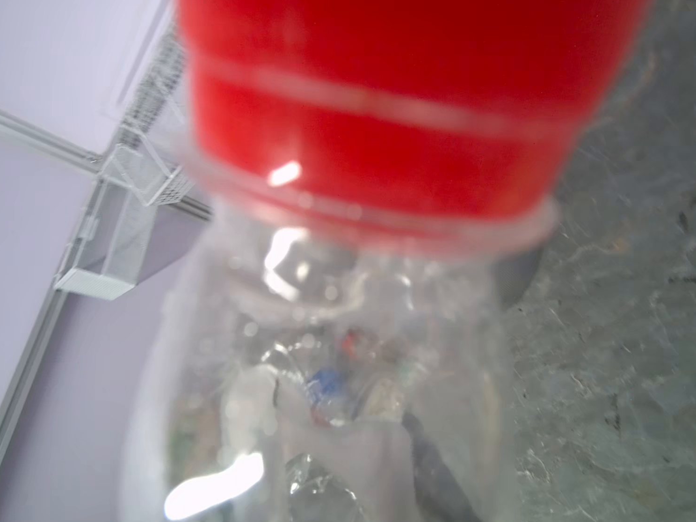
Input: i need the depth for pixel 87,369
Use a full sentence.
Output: Pixel 87,369 appears at a camera distance of 637 mm.
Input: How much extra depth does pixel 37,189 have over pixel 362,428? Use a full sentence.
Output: Along the optical axis, pixel 37,189 is offset behind pixel 362,428 by 382 mm.
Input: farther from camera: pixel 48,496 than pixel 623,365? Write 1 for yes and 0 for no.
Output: 1
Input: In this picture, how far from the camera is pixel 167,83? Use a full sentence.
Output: In this image, the depth of pixel 167,83 is roughly 536 mm.
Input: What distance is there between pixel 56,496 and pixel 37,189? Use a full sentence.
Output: From pixel 56,496 to pixel 37,189 it is 561 mm.
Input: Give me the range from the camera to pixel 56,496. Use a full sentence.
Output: Measured from the camera, pixel 56,496 is 560 mm away.
